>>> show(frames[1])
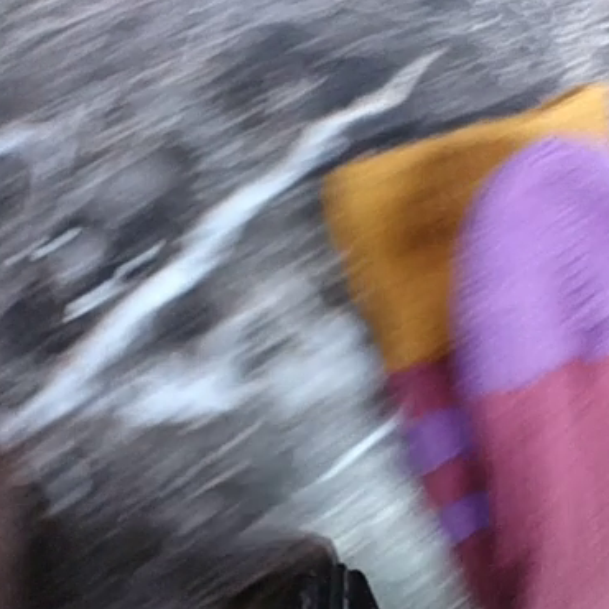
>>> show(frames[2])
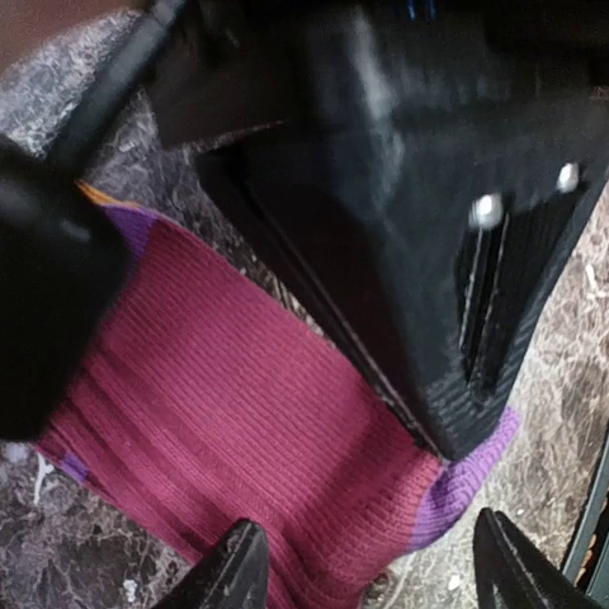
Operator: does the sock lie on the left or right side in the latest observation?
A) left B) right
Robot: A
